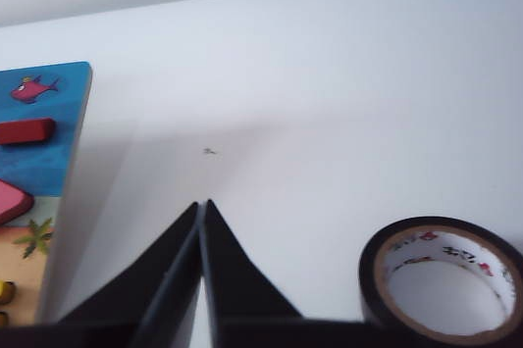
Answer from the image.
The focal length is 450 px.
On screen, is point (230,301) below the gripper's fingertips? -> Yes.
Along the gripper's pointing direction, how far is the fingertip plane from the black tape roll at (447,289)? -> 1.2 inches ahead.
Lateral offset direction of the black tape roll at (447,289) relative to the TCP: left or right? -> Hmm, right.
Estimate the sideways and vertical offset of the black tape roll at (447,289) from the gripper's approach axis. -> It's 4.0 inches to the right and 2.3 inches down.
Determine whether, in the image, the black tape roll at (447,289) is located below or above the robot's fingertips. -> In the image, the black tape roll at (447,289) is below the robot's fingertips.
